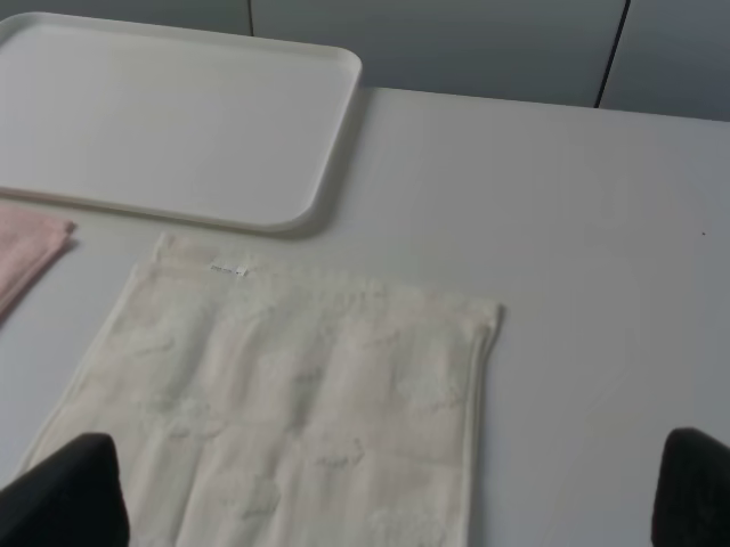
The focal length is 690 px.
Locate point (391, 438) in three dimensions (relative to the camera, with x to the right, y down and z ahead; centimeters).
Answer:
(1.4, 9.4, 40.4)

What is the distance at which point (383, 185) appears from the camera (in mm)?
544

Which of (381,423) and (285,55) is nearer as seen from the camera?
(381,423)

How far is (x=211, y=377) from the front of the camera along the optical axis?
0.425 meters

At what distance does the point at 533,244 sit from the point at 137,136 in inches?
12.77

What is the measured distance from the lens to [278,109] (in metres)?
0.598

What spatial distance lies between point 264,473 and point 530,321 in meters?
0.199

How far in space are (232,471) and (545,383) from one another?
0.643 ft

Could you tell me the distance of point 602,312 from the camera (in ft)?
1.545

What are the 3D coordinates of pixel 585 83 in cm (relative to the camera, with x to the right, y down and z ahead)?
(21.5, -19.0, 69.0)

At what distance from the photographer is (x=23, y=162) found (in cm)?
53.8

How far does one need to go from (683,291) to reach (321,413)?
0.268 m

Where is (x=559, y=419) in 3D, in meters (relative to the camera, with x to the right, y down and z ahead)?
(0.114, 0.086, 0.418)

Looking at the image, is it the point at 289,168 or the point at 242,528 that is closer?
the point at 242,528

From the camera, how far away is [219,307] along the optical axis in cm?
46.1

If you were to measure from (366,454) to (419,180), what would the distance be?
23.7 cm

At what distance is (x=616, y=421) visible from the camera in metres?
0.419

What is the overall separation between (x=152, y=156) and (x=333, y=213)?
6.05 inches

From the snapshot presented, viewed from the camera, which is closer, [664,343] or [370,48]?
[664,343]

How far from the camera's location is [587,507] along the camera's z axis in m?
0.384

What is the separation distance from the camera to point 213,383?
0.423 m
